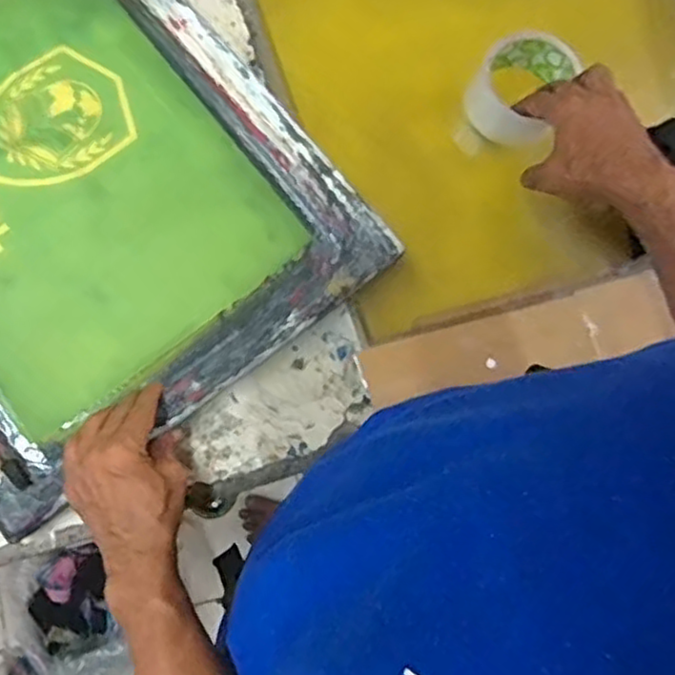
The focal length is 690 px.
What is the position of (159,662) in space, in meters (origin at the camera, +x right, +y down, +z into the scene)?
(-0.116, 0.207, 0.441)

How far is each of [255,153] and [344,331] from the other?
0.19 meters

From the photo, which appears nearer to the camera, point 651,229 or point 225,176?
point 651,229

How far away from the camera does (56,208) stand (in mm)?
612

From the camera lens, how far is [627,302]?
0.66 meters

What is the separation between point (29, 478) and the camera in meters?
0.55

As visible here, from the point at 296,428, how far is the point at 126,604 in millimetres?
206

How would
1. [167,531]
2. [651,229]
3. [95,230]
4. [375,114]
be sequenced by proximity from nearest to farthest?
1. [167,531]
2. [651,229]
3. [95,230]
4. [375,114]

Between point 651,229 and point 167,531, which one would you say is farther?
point 651,229

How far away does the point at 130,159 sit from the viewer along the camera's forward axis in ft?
2.08

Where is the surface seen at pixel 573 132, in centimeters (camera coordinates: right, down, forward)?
(18.1, -16.4, 58.2)

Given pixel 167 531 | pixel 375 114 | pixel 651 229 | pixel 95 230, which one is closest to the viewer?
pixel 167 531

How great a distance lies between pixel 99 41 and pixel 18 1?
10.1 centimetres

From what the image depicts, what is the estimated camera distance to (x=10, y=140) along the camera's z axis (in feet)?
2.01

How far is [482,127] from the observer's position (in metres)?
0.69

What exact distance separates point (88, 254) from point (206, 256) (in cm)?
11.0

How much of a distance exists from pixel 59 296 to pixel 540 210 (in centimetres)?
45.6

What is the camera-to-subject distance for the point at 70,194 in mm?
616

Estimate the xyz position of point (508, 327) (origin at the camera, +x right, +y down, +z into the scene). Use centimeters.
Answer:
(14.3, -1.1, 64.3)

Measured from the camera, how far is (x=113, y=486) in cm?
47.6

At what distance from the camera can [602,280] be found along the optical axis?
661 millimetres

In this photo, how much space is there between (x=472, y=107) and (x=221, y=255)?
0.28 metres

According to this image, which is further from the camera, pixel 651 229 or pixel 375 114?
pixel 375 114
